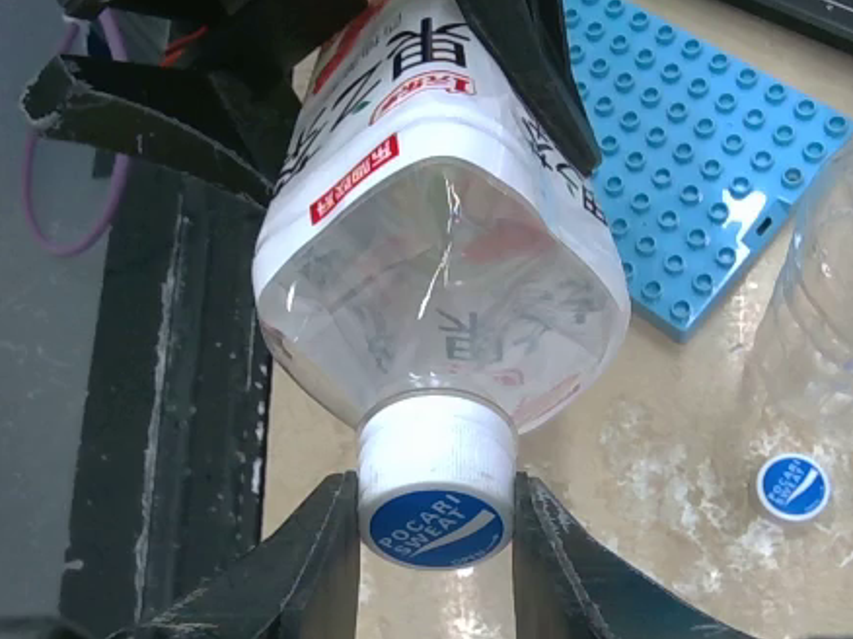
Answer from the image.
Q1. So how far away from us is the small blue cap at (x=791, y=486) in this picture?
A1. 31.9 cm.

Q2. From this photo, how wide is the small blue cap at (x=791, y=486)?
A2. 2.9 cm.

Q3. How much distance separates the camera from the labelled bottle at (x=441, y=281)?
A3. 15.3 cm.

